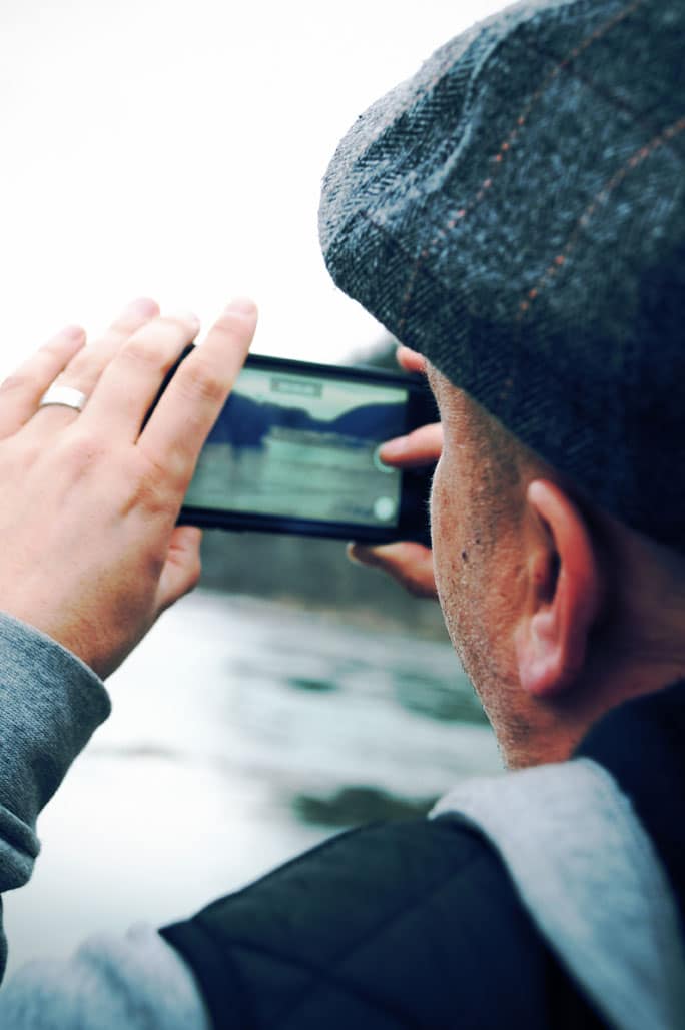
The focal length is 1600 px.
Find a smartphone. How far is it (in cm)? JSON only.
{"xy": [313, 454], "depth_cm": 76.6}
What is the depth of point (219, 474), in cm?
74.1
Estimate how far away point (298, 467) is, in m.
0.764
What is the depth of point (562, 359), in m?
0.502
